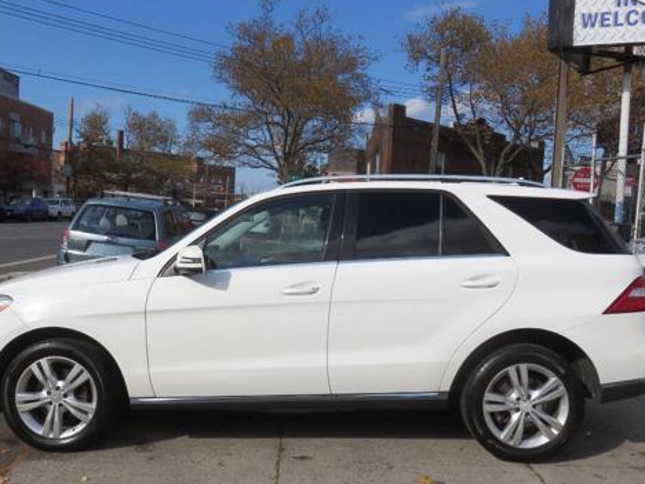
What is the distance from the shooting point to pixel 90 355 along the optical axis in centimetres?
458

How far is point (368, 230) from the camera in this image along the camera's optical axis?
187 inches

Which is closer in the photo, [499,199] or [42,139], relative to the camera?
[499,199]

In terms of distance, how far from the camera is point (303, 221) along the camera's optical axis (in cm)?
479

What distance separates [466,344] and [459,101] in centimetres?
3417

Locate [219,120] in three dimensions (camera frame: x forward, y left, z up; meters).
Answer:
(38.40, 5.39, 6.36)

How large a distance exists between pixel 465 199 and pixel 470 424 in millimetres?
1440

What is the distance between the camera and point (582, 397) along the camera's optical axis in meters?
4.68

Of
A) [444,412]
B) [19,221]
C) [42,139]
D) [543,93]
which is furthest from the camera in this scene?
[42,139]

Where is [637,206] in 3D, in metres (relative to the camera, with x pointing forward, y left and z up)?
(9.46, -4.02, 0.46)

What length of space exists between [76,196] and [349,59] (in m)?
40.8

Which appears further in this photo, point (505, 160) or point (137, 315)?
point (505, 160)

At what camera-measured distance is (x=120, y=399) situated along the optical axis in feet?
15.5

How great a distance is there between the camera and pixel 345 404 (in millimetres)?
4634

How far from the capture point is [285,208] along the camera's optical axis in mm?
4834

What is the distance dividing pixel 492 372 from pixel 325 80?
34.0 metres

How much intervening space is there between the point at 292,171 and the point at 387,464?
3504 centimetres

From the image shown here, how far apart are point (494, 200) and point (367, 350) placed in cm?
130

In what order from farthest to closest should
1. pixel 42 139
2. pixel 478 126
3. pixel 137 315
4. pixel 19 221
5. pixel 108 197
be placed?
pixel 42 139 → pixel 19 221 → pixel 478 126 → pixel 108 197 → pixel 137 315

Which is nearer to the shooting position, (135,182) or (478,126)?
(478,126)

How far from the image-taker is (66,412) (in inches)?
185

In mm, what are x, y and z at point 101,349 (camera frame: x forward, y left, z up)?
(4633, 1410, -685)

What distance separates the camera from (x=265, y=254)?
15.5ft
